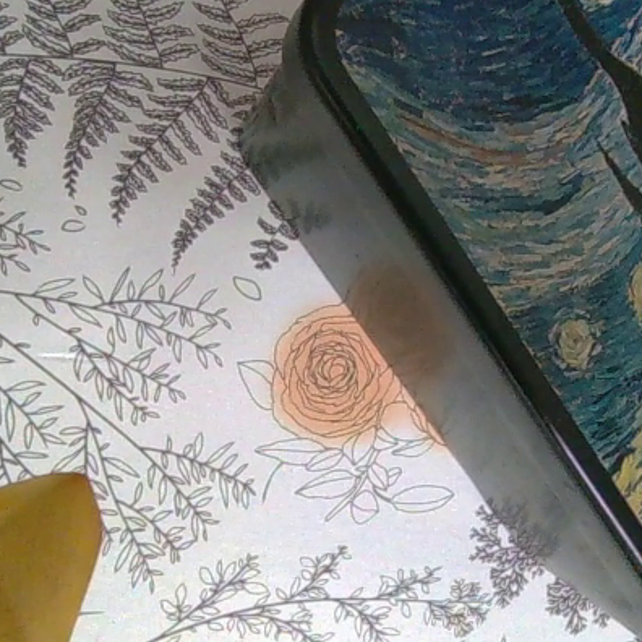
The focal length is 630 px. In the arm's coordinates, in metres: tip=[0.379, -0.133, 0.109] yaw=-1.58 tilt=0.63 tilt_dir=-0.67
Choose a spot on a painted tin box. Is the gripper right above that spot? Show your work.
Painted tin box: pixel (637, 203)
Spot straight below the gripper: (273, 403)
Gap right in the picture ≈ 0.050 m
Gap up in the picture ≈ 0.046 m
Picture right, in the arm's axes = (cos(yaw), sin(yaw)) = (cos(-1.58), sin(-1.58)) = (-0.009, -1.000)
Picture up, in the arm's axes = (-sin(yaw), cos(yaw)) = (1.000, -0.009)
Move = gap right * picture right + gap up * picture up = 0.050 * (-0.009, -1.000) + 0.046 * (1.000, -0.009) = (0.046, -0.050) m
New position = tip + move = (0.379, -0.133) + (0.046, -0.050) = (0.425, -0.183) m
Length of the move = sqrt(0.046^2 + (-0.050)^2) = 0.068 m
Lined up (within 0.02 m)? 0.068 >= 0.02, so no
